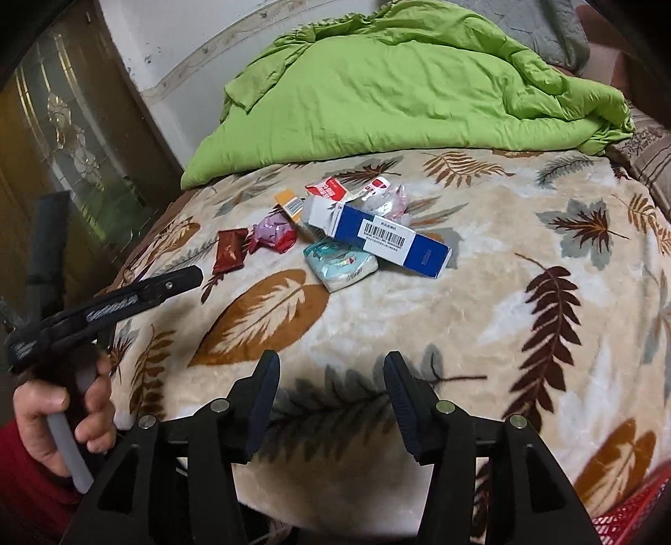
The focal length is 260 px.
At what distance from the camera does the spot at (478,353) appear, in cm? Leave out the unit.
16.1
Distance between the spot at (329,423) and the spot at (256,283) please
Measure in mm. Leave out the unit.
189
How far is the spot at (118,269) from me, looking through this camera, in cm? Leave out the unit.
77.9
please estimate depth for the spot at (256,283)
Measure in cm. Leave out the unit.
29.8
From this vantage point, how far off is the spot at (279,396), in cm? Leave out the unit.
18.8
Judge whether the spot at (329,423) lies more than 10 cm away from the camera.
Yes
